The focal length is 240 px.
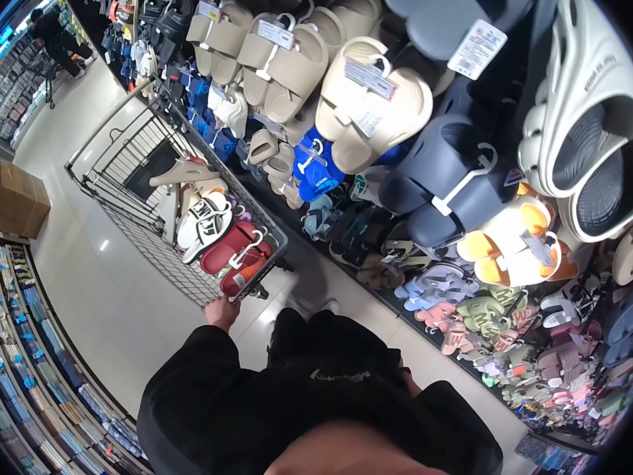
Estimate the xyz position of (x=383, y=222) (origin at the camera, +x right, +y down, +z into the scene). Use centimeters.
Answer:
(24.7, -5.5, 87.4)

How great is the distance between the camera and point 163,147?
30.68 inches

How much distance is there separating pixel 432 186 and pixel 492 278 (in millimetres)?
341

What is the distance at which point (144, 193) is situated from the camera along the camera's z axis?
0.82 metres

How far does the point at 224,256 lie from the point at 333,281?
86.0cm

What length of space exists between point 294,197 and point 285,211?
0.964ft

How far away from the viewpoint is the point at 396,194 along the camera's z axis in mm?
518

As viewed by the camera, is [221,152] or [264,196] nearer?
[221,152]

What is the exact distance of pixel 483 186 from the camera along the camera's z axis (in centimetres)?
35.8

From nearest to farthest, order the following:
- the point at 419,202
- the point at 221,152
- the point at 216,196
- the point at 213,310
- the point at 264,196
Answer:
the point at 419,202 → the point at 213,310 → the point at 216,196 → the point at 221,152 → the point at 264,196

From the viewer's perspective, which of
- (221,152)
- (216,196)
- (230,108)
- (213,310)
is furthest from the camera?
(221,152)

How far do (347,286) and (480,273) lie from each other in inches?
39.48

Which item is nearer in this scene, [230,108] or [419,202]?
[419,202]

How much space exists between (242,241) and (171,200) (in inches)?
12.99

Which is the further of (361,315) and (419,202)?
(361,315)

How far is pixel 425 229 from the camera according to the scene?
51.6 centimetres

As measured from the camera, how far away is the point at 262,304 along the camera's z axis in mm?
1395

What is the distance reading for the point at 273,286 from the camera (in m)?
1.43

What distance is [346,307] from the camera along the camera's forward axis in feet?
4.83

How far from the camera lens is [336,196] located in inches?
41.83

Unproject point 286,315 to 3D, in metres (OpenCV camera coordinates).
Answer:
(-0.125, 0.328, 0.978)

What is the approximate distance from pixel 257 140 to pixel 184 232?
45.2cm

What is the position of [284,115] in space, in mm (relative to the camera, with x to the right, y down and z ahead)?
(-71, -284, 509)
